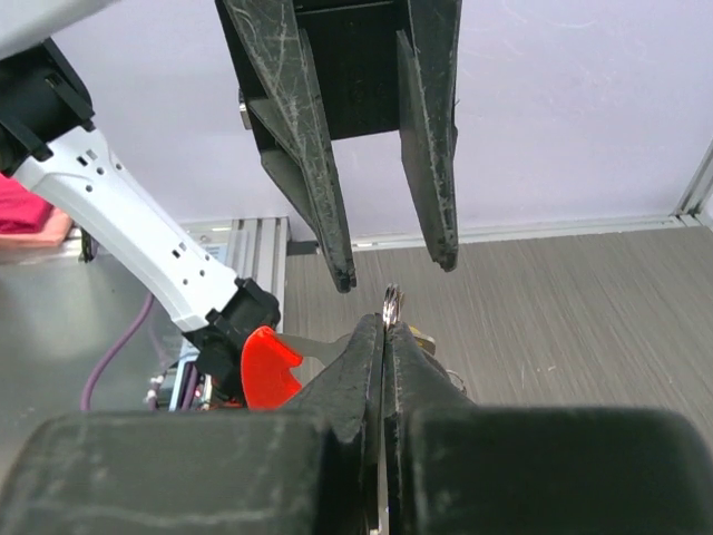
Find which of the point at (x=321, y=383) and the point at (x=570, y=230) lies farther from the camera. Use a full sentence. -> Between the point at (x=570, y=230) and the point at (x=321, y=383), the one that lies farther from the camera is the point at (x=570, y=230).
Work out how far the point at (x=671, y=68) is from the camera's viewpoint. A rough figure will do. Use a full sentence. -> In camera coordinates, the point at (x=671, y=68) has a depth of 667mm.
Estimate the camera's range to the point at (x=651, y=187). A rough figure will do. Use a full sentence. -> Judging by eye, the point at (x=651, y=187) is 815mm from the camera.
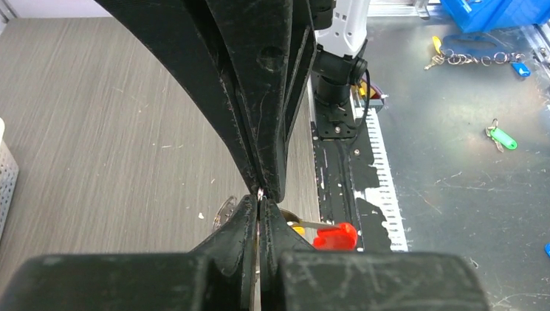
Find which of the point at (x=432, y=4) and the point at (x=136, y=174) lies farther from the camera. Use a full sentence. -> Between the point at (x=136, y=174) and the point at (x=432, y=4), the one that lies farther from the camera is the point at (x=432, y=4).
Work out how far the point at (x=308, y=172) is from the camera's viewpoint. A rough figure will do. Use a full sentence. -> In camera coordinates, the point at (x=308, y=172) has a depth of 555mm.
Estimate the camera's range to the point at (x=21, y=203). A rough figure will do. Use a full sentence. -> Judging by eye, the point at (x=21, y=203) is 509mm from the camera.
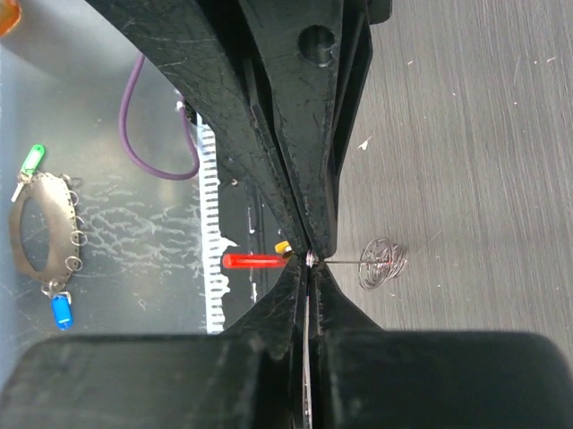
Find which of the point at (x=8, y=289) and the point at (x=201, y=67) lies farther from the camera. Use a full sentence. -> Between the point at (x=201, y=67) and the point at (x=8, y=289), the one that lies farther from the camera is the point at (x=8, y=289).
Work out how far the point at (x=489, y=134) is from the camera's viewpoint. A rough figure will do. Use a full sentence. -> In camera coordinates, the point at (x=489, y=134) has a depth of 452mm.
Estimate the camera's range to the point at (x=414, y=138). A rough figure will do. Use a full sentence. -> Judging by eye, the point at (x=414, y=138) is 475mm from the camera.
